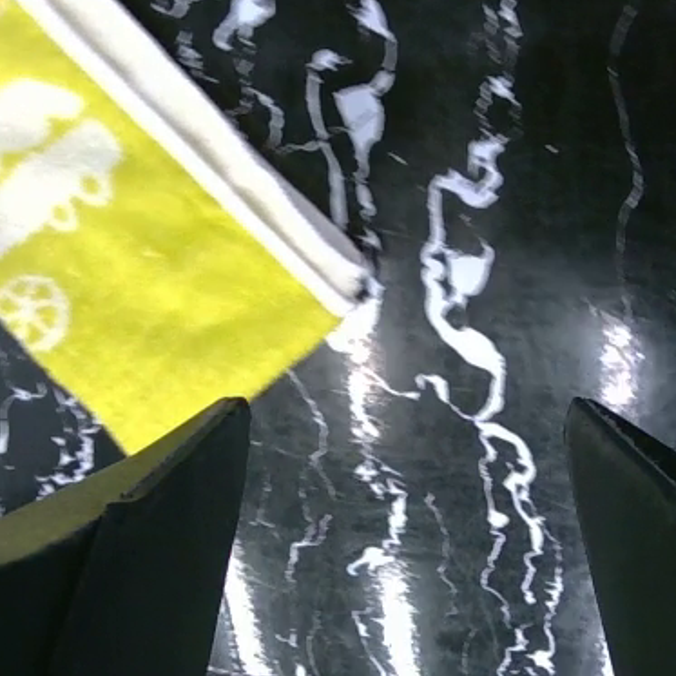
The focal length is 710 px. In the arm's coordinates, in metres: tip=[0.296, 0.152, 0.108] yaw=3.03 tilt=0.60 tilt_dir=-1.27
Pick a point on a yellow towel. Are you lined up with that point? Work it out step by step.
Yellow towel: at (13, 118)
Where the gripper would land if lowered straight down: (485, 291)
Offset right in the image ≈ -0.162 m
Offset up in the image ≈ 0.057 m
Image right, in the arm's axes = (cos(yaw), sin(yaw)) = (cos(3.03), sin(3.03)) = (-0.994, 0.111)
Image up, in the arm's axes = (-sin(yaw), cos(yaw)) = (-0.111, -0.994)
Move = offset right * image right + offset up * image up = -0.162 * (-0.994, 0.111) + 0.057 * (-0.111, -0.994) = (0.155, -0.075) m
Goal = tip + move = (0.296, 0.152) + (0.155, -0.075) = (0.451, 0.077) m
Length of the move = sqrt(0.155^2 + (-0.075)^2) = 0.172 m
Lined up (within 0.02 m)? 0.172 >= 0.02, so no
